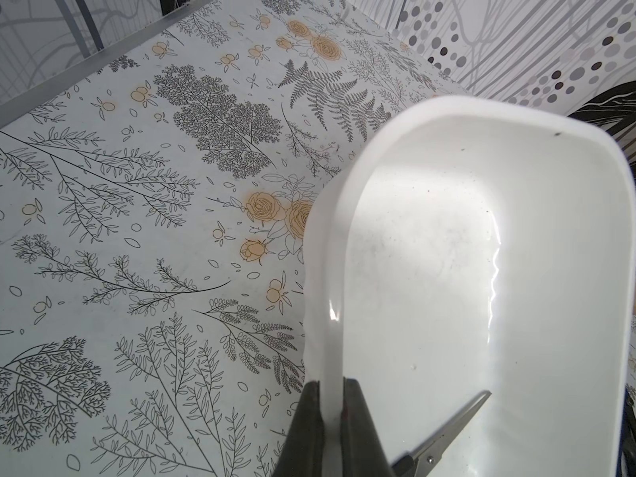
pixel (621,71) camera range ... 0.340 metres
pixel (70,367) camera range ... 0.156 metres
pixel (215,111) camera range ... 0.249 metres
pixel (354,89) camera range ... 0.322 metres
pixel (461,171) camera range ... 0.152 metres
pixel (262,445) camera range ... 0.168 metres
